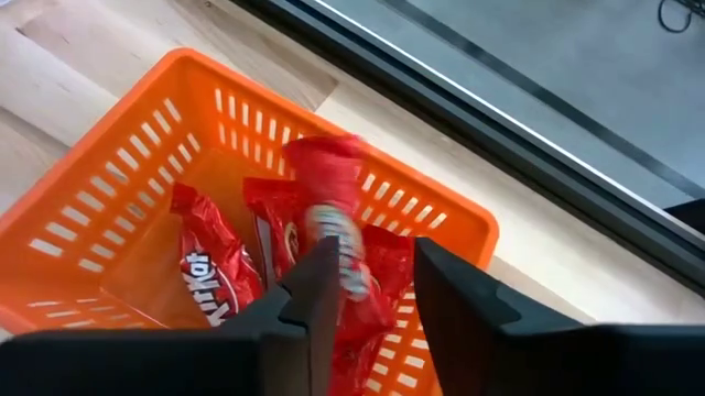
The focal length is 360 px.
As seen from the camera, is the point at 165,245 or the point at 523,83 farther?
the point at 523,83

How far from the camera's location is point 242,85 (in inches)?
5.85

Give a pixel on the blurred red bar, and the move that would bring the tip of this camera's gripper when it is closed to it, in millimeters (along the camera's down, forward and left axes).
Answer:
(332, 221), offset (-8, 35, 18)

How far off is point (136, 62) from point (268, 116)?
11.2 cm

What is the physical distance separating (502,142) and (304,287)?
0.180 meters

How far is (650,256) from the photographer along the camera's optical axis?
0.216 metres

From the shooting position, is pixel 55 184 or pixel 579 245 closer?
pixel 55 184

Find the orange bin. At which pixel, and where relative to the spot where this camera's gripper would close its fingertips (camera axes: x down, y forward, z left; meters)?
[133, 187], offset (-0.022, 0.044, 0.104)

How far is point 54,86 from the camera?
193 millimetres

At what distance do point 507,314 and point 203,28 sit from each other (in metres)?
0.240

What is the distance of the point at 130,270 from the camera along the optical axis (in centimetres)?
16.4

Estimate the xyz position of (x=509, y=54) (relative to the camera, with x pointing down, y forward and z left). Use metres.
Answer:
(-0.484, 1.205, -0.542)

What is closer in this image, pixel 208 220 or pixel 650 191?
pixel 208 220

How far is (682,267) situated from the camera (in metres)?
0.209

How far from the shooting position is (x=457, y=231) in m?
0.153

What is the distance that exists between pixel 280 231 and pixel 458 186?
0.114 m

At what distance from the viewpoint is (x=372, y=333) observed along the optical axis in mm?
143

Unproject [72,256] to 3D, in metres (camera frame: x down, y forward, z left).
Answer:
(0.024, 0.138, 0.109)

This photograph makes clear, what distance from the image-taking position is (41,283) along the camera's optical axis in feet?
0.419
